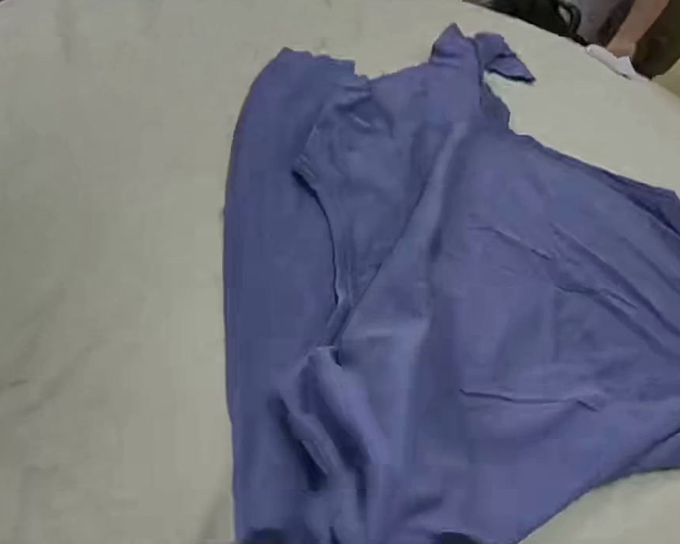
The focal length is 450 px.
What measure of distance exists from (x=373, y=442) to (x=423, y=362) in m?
0.056

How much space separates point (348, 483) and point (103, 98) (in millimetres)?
372

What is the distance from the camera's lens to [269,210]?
0.931ft

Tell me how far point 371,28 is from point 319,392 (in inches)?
22.09

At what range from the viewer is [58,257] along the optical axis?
0.234m

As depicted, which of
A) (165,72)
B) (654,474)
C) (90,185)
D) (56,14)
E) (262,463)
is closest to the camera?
(262,463)

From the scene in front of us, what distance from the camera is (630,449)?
0.656ft

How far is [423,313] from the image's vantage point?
0.236 meters

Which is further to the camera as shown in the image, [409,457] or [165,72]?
[165,72]

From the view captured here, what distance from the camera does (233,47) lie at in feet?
1.494

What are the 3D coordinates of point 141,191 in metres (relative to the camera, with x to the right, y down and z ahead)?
(-0.131, -0.056, 0.278)

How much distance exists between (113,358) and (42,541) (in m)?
0.094

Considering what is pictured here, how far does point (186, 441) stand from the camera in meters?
0.182

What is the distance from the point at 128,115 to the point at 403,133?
232mm

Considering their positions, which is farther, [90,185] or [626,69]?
[626,69]

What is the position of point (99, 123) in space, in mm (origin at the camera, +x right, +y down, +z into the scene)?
(-195, -126, 323)

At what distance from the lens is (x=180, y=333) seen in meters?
0.217

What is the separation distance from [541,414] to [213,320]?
0.181 meters

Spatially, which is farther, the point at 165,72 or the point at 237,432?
the point at 165,72

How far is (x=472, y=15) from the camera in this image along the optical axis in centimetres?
82.6

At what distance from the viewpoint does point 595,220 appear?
0.368 m

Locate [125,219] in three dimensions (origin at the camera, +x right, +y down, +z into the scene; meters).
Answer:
(-0.134, -0.036, 0.261)

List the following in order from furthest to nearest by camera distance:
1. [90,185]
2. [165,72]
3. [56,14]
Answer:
[56,14]
[165,72]
[90,185]
